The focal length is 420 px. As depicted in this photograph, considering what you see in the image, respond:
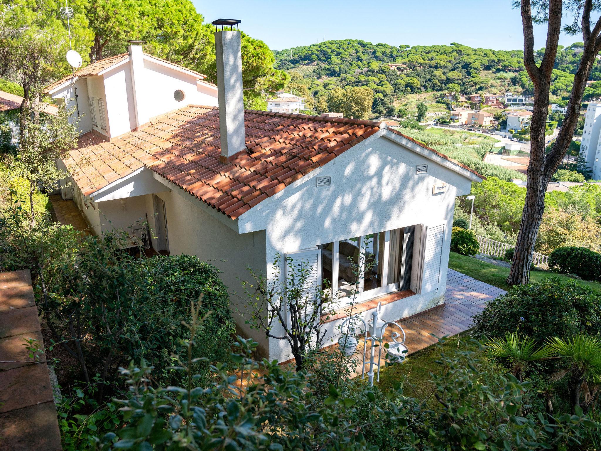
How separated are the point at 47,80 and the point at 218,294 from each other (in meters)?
18.3

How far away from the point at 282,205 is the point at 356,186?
6.04 feet

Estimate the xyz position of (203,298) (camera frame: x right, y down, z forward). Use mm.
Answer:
(-1442, 1083, 6199)

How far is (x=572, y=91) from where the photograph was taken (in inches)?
461

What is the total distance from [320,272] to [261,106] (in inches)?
1217

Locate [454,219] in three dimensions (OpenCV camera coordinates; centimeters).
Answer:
(988, -37, 2675)

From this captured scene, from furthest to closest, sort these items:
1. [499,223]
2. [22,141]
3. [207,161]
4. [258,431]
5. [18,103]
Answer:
[499,223] > [18,103] > [22,141] > [207,161] > [258,431]

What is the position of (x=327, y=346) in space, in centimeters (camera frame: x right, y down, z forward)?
(63, 276, 952)

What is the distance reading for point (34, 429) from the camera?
275 centimetres

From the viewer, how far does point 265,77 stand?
107 feet

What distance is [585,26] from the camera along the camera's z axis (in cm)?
1148

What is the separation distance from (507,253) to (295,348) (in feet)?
50.2

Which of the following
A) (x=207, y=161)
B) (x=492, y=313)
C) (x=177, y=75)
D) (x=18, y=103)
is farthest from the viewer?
(x=18, y=103)

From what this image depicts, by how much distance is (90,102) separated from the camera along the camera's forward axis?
745 inches

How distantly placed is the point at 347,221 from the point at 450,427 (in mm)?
6609

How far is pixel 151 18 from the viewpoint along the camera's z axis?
26.3 meters

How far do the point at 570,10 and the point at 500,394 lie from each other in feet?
42.8

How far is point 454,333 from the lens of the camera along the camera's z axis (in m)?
10.2

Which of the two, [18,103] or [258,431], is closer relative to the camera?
[258,431]

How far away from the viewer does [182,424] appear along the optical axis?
2371 mm

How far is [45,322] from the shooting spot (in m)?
6.91

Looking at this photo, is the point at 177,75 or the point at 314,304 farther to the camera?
the point at 177,75

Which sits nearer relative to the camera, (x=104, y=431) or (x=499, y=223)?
(x=104, y=431)
